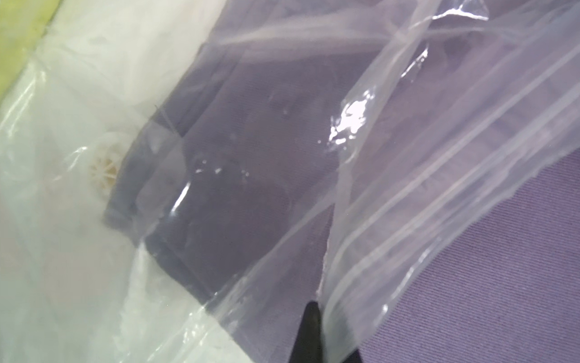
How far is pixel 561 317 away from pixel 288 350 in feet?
0.433

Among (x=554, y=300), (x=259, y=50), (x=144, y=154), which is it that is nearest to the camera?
(x=554, y=300)

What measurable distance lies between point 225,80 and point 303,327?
154 millimetres

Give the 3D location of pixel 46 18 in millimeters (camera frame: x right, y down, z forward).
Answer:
(-181, -116, 240)

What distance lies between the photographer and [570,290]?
12.6 centimetres

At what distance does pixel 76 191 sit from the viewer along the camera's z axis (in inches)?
9.29

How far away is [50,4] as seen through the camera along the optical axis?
238 mm

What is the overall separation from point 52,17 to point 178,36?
10.8 centimetres

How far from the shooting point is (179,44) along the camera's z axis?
0.690 feet

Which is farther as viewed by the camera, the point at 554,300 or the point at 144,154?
the point at 144,154

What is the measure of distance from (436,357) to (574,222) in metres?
0.084

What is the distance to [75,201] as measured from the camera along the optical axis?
236mm

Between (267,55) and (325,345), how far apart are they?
157 millimetres

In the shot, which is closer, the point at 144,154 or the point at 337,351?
the point at 337,351

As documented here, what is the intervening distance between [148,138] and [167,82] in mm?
38

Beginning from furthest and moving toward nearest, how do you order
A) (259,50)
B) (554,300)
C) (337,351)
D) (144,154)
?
(144,154)
(259,50)
(554,300)
(337,351)

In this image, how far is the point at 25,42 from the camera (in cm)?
24.1

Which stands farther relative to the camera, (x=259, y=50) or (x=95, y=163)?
(x=95, y=163)

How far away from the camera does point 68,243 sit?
23.9 cm

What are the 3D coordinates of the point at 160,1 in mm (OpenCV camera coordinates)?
(-91, -120, 215)

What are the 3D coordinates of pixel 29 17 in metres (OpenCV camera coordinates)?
(-0.191, -0.116, 0.238)

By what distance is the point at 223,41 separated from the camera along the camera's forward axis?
0.198 metres

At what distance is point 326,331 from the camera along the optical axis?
83mm
